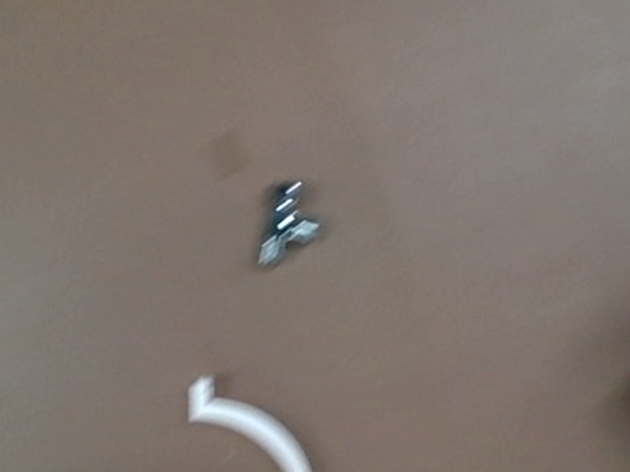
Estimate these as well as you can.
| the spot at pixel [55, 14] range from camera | 54.9 centimeters. |
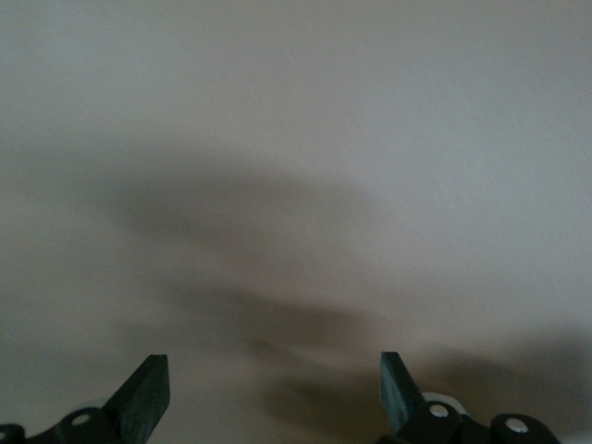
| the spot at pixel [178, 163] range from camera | 18.1 centimeters. |
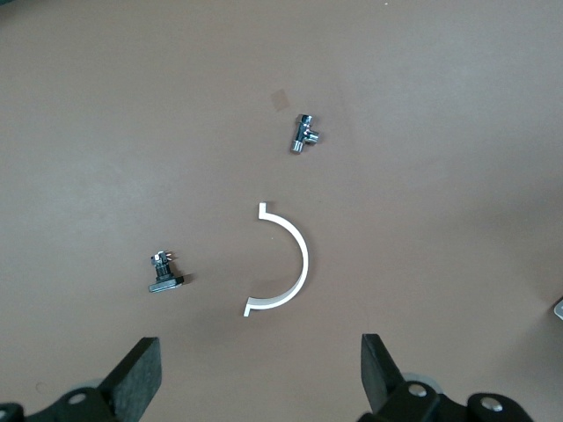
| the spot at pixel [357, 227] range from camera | 56.0 centimeters. |
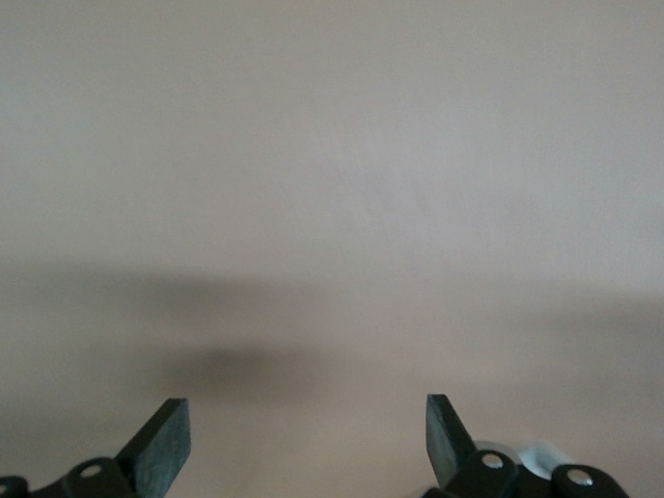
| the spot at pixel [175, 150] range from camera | 29.3 centimeters. |
